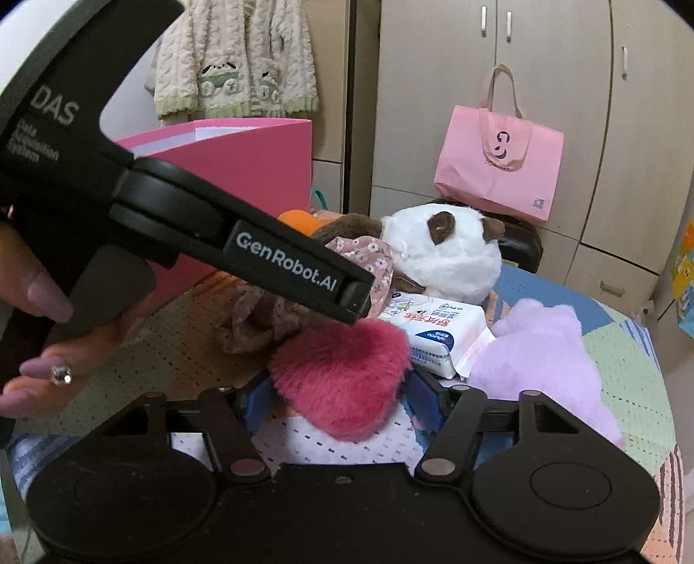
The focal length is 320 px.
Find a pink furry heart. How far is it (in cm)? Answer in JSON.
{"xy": [341, 375], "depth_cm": 13.2}
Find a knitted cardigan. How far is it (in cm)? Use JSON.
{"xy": [230, 57], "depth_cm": 70.7}
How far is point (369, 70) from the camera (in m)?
0.860
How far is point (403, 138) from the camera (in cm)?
89.2
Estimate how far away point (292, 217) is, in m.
0.265
